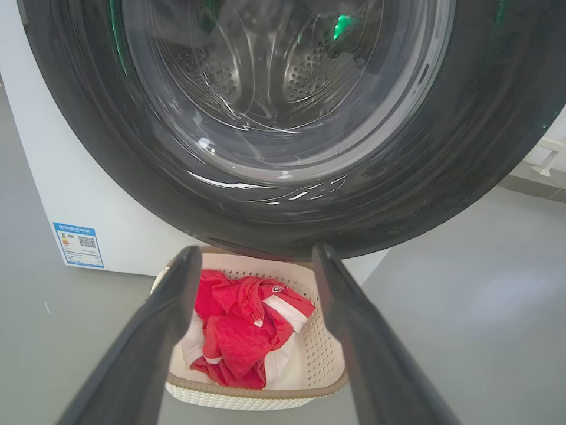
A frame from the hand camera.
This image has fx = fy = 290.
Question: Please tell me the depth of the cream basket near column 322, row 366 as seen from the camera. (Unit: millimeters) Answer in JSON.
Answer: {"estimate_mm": 468}

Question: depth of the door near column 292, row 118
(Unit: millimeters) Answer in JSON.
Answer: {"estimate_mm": 414}

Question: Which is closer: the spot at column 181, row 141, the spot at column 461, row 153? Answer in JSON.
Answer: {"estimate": "spot at column 461, row 153"}

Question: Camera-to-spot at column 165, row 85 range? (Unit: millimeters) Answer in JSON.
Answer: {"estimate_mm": 360}

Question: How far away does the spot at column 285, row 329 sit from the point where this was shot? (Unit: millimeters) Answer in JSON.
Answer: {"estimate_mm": 449}

